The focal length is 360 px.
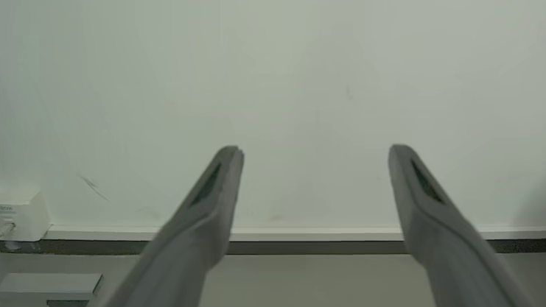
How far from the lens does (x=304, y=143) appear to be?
65.9 centimetres

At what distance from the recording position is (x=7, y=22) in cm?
57.1

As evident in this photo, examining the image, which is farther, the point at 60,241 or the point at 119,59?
the point at 60,241

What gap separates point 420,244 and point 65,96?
678 millimetres

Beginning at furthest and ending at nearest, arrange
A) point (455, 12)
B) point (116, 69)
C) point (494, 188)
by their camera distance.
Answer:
point (494, 188), point (116, 69), point (455, 12)

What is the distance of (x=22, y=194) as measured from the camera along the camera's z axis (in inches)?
27.86

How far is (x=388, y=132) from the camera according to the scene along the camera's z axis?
642mm

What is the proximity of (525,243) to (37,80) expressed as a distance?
101.7 cm

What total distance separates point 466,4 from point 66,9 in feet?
2.04

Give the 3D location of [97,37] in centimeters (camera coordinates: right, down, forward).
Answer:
(-27.6, -18.4, 57.7)

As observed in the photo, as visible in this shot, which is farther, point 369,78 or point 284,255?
point 284,255

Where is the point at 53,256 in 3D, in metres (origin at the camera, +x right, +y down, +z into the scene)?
(-0.449, 0.211, 0.783)

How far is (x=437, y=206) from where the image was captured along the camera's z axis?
81 mm

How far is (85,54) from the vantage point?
591mm

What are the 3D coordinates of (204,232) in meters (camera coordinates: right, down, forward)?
(-0.015, 0.018, 0.085)

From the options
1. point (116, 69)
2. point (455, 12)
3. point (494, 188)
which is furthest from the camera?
point (494, 188)

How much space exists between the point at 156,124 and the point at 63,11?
22.4 centimetres

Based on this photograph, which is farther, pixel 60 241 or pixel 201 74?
pixel 60 241

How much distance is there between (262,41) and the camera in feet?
1.86

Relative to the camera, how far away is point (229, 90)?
0.61 metres

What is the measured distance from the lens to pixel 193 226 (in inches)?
3.26

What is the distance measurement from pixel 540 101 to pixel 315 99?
1.346 ft

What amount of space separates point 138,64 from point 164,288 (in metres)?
0.59
